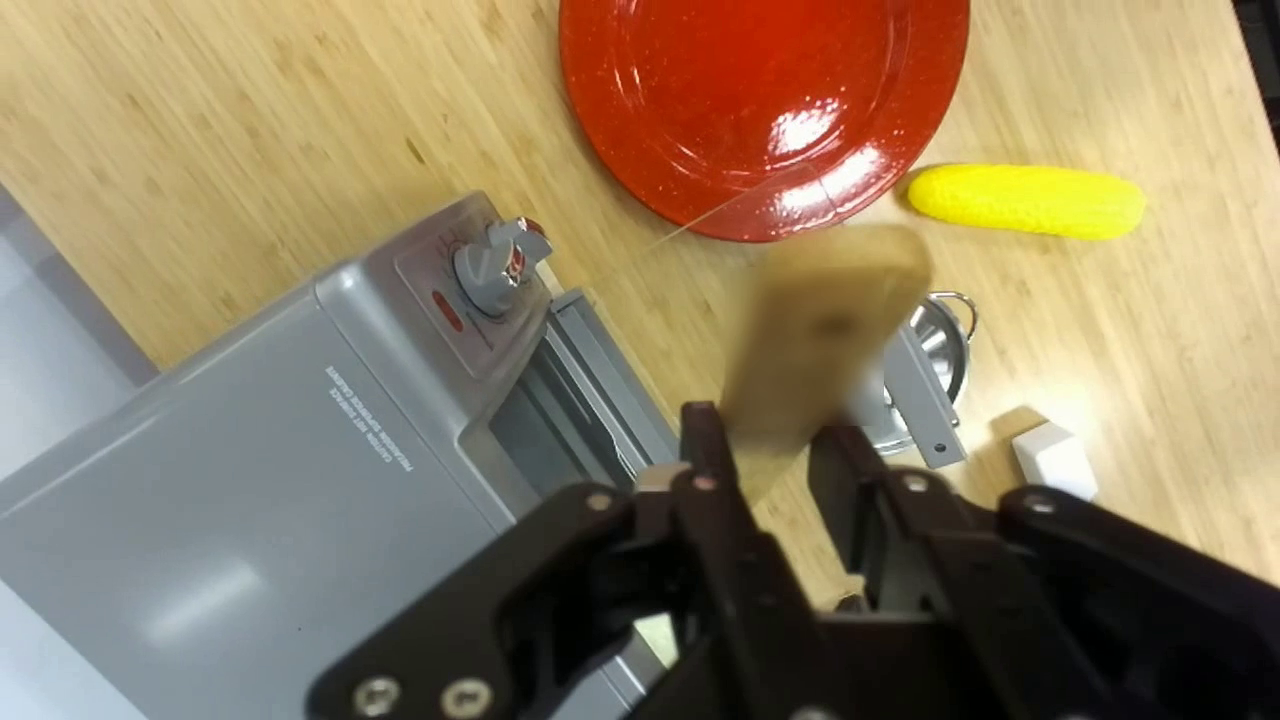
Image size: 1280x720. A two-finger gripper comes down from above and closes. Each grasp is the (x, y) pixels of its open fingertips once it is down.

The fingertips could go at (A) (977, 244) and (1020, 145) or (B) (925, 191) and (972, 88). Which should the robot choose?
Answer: A

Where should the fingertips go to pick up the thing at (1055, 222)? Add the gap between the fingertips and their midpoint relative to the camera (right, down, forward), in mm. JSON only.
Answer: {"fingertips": [[999, 242], [1022, 149]], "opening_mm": 64, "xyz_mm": [258, -116, 510]}

